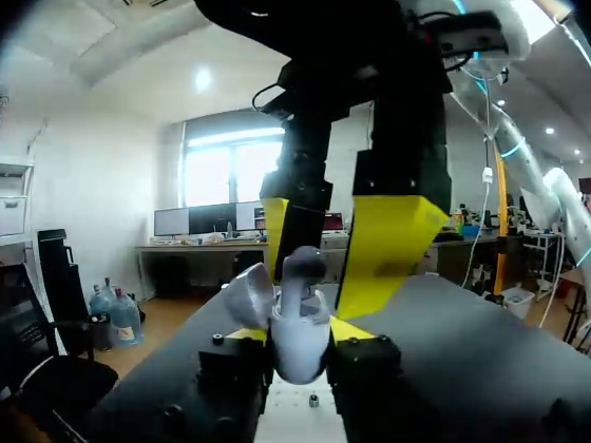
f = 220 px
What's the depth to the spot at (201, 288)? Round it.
284 centimetres
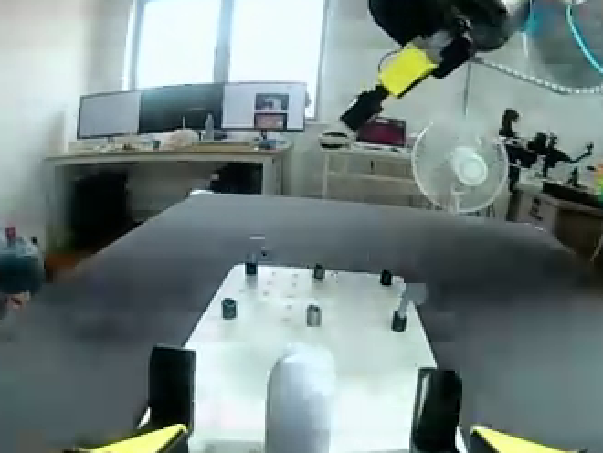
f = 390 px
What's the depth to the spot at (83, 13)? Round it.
237 centimetres
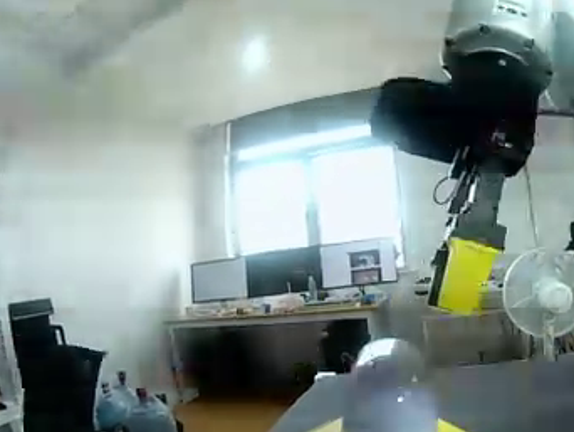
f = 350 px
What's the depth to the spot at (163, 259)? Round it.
283 centimetres
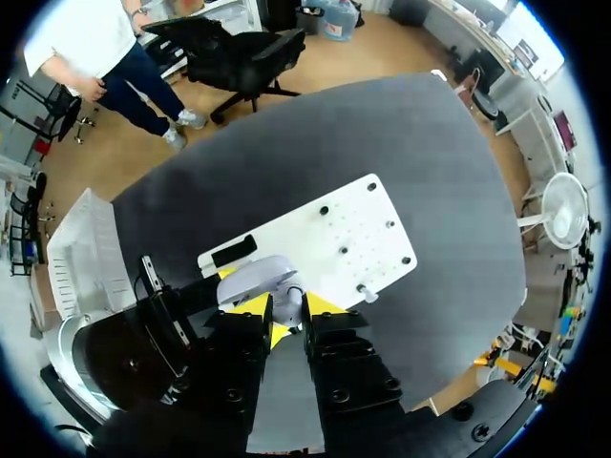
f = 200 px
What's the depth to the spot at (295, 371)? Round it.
26 centimetres
